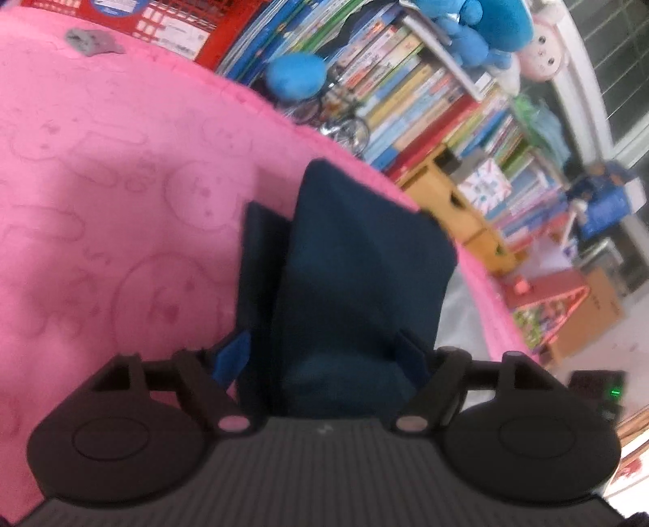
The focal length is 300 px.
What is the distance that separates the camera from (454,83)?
399mm

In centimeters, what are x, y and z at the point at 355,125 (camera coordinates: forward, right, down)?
(43.2, 4.5, -21.3)

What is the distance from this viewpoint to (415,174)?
19.69 inches

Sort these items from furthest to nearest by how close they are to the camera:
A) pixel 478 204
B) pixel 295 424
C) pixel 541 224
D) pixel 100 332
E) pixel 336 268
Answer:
pixel 541 224, pixel 478 204, pixel 336 268, pixel 100 332, pixel 295 424

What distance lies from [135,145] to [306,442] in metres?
0.216

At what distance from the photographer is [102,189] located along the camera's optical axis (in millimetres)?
140

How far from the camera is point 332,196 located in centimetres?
17.2

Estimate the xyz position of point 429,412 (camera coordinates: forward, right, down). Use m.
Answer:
(0.063, 0.025, 0.036)

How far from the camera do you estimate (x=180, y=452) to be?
0.047 m

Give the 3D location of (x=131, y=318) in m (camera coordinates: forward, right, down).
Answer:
(0.120, -0.091, 0.026)

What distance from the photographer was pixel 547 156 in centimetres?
54.2

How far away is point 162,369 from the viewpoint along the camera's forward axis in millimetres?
79

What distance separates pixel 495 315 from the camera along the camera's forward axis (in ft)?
1.850

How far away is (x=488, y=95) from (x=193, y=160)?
0.524 meters

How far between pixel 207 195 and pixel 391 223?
0.422ft

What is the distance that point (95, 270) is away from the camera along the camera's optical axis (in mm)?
117

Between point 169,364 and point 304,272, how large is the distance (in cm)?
8.3

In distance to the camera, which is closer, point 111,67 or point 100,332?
point 100,332

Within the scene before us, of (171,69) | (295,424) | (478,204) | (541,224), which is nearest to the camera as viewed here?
(295,424)

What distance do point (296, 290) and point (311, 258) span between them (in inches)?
0.74

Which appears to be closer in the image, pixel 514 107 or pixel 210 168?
pixel 210 168

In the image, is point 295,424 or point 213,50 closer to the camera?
point 295,424

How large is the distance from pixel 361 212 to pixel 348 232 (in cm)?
1.9
